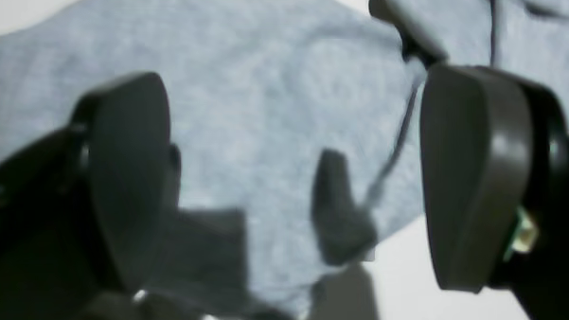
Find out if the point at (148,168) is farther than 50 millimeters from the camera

yes

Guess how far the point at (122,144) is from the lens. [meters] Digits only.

0.094

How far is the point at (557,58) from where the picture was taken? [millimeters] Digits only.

270

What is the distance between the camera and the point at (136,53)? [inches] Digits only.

8.9

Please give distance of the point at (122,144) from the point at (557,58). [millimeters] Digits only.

256

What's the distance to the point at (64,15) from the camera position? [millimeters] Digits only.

232

